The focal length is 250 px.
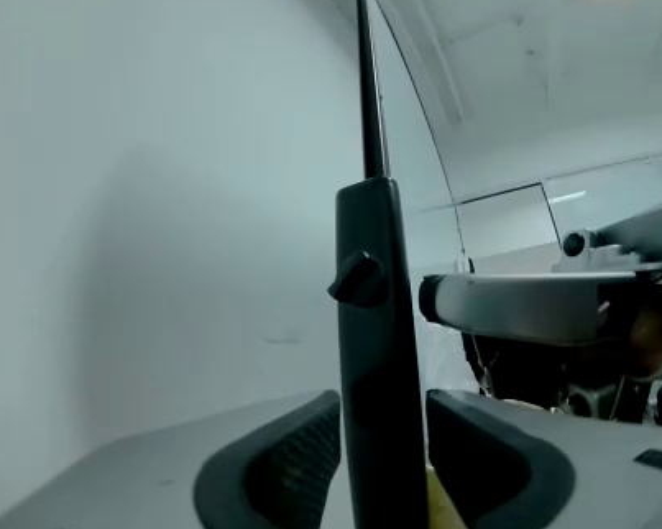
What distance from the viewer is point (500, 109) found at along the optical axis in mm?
2044

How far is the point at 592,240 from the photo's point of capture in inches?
4.49

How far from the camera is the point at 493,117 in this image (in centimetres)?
209.8

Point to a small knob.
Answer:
(352, 281)

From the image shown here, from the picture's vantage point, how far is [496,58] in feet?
5.22

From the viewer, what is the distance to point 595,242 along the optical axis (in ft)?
0.37

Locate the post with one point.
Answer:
(383,390)

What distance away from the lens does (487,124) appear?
215.5 centimetres

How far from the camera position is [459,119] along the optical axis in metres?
2.24
